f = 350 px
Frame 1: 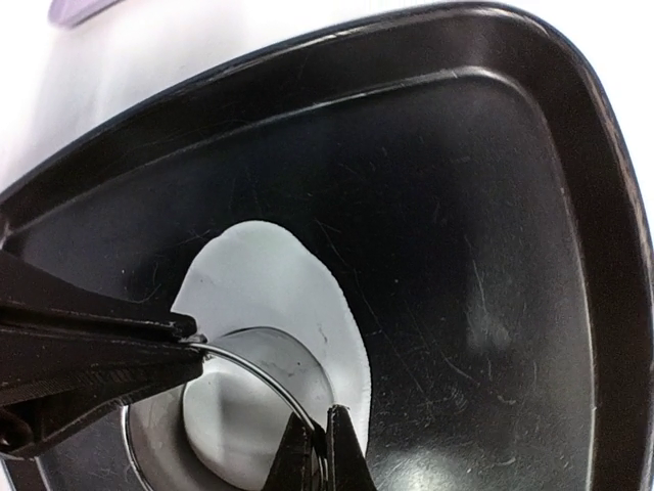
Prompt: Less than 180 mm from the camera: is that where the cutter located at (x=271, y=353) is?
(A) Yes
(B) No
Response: A

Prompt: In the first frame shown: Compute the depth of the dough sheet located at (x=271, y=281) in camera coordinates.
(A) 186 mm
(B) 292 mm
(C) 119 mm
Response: C

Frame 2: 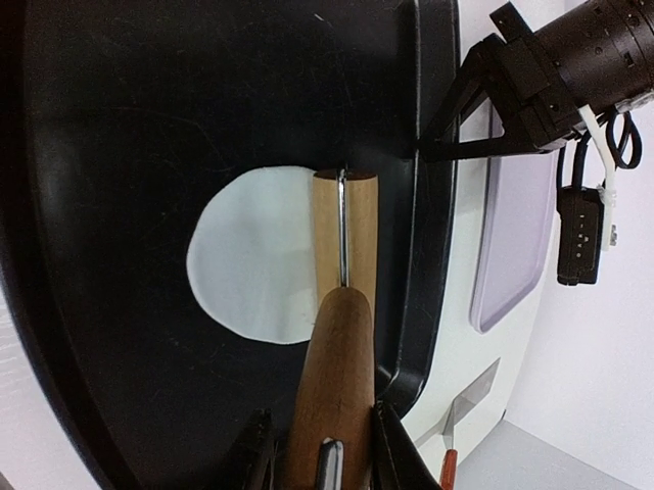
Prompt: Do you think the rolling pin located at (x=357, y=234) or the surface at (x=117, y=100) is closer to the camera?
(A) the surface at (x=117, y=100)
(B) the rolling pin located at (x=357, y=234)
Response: A

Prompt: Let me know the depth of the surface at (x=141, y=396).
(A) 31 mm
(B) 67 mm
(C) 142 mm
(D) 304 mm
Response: C

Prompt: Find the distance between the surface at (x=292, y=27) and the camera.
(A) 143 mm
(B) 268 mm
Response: A

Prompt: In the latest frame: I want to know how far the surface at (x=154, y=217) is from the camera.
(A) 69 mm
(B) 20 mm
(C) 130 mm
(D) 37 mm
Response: C

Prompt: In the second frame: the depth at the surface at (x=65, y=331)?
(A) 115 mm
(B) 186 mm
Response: A

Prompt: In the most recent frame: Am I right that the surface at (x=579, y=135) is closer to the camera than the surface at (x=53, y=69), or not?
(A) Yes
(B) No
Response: B

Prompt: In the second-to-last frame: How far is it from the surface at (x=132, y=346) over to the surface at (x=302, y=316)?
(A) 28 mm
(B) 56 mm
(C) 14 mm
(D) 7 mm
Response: B

